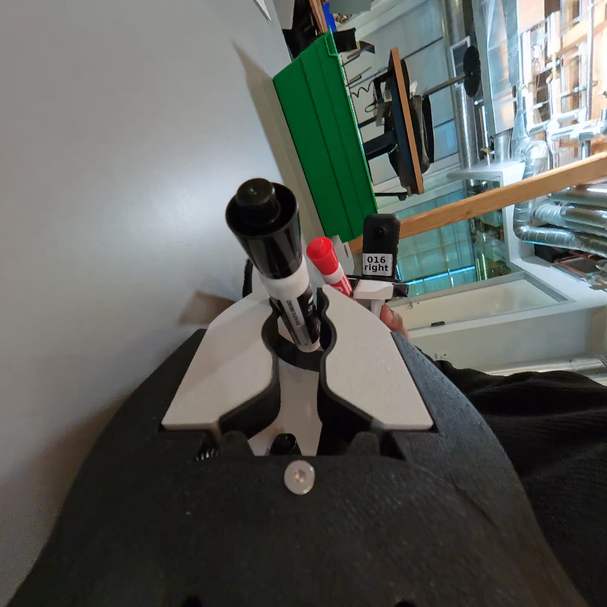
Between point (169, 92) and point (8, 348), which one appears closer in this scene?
point (8, 348)

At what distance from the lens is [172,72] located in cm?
17.6

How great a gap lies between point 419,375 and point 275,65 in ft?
1.893

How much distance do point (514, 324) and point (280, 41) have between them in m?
3.242

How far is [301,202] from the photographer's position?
390mm

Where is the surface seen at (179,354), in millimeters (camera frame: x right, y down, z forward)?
(-41, 17, 83)

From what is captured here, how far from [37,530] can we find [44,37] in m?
0.177

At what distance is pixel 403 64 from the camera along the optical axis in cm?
141.6

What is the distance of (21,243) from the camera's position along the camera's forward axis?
0.270 ft

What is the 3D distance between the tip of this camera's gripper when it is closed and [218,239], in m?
0.077

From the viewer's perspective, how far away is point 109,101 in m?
0.124

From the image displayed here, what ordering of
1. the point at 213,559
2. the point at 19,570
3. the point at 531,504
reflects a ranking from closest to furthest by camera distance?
the point at 213,559 → the point at 19,570 → the point at 531,504

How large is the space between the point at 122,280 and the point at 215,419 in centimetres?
8.2

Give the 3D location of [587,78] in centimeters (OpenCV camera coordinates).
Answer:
(285.4, -226.0, 255.9)

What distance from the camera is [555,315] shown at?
8.411 feet

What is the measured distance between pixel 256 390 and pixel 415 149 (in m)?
1.800

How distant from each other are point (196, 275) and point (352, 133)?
1.243ft

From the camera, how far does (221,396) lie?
0.070 m

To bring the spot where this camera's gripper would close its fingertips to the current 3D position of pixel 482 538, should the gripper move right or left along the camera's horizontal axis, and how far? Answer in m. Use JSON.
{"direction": "right", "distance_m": 0.031}

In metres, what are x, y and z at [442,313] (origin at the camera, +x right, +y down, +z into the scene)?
(1.966, 0.145, 3.595)

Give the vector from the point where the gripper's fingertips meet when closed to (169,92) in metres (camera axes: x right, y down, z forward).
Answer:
(-0.087, -0.130, 0.023)

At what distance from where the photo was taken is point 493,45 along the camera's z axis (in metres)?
3.588

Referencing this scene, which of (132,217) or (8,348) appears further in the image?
(132,217)

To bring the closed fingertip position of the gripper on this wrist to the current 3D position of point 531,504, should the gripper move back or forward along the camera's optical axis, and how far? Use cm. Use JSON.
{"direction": "forward", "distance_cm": 8.9}

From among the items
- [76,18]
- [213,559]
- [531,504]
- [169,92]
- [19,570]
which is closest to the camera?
[213,559]

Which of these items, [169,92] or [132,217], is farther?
[169,92]

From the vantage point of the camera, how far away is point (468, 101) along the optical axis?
430.8cm
